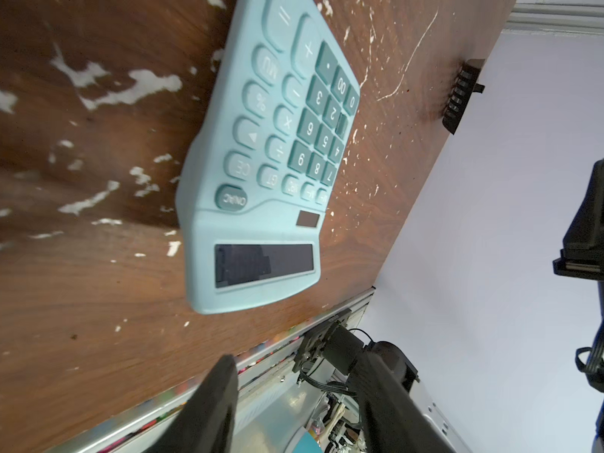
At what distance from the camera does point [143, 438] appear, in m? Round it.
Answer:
0.18
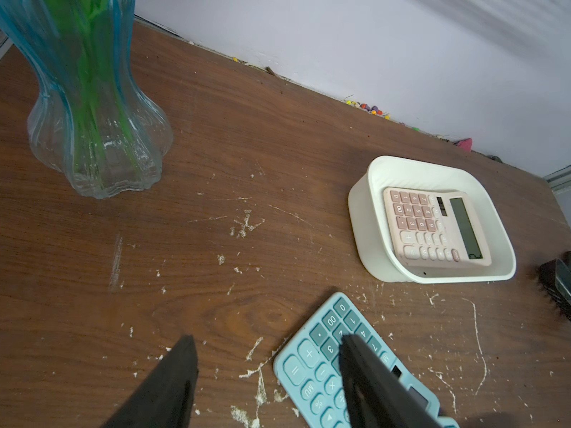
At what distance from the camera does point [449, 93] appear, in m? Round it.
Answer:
0.50
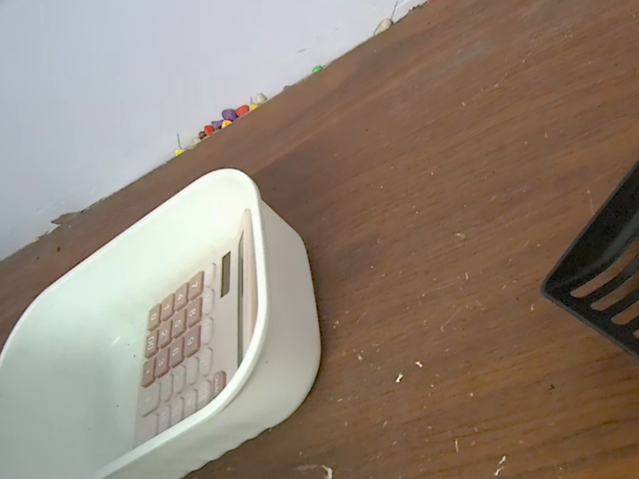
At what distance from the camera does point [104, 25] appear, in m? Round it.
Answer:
0.52
